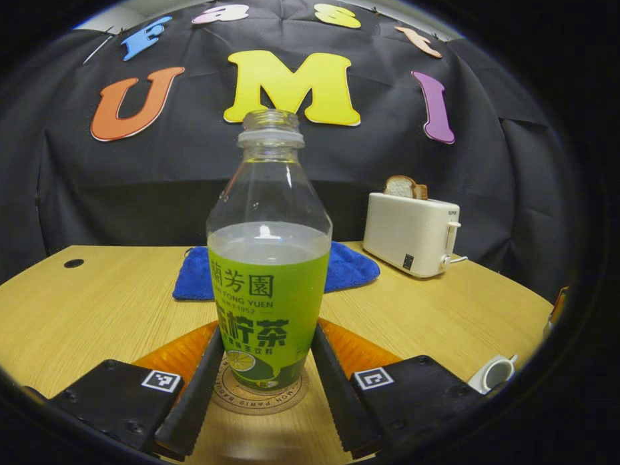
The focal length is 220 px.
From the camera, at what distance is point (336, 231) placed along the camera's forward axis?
53.2 cm

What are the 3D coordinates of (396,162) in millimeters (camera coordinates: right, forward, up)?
(243, 523, 212)

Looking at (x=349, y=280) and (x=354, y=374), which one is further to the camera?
(x=349, y=280)

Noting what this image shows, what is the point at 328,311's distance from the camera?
0.244 metres

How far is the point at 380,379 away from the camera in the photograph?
0.065 meters

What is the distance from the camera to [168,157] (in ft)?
1.239

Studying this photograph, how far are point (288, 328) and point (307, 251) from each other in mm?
44

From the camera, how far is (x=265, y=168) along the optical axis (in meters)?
0.090

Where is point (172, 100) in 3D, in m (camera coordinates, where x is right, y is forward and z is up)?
(-0.314, 0.351, 0.387)

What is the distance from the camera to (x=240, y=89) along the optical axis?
387mm

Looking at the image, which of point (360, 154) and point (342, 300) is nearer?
point (342, 300)

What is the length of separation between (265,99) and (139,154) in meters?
0.341

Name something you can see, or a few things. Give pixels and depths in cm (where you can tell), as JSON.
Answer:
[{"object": "water bottle", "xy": [269, 272]}, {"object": "coaster", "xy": [260, 395], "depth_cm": 10.7}]

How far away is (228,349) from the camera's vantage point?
3.96 inches

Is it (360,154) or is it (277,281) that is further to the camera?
(360,154)

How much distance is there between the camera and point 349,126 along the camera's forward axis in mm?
465

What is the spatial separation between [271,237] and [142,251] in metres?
0.441

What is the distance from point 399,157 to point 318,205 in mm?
541
